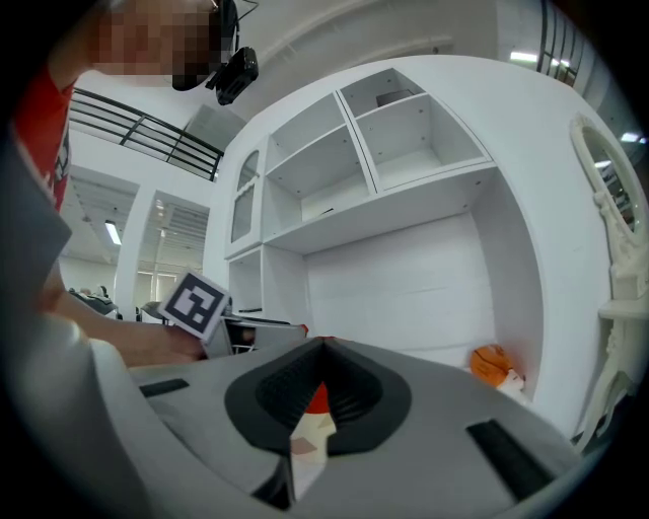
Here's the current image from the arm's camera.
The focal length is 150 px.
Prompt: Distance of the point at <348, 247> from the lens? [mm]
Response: 590 mm

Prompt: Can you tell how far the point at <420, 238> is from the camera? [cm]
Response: 45.6 cm

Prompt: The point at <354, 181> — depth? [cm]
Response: 60.6 cm

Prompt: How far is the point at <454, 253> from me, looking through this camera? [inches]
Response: 15.4 in

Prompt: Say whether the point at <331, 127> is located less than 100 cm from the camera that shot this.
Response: Yes

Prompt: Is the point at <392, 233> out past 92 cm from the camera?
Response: No

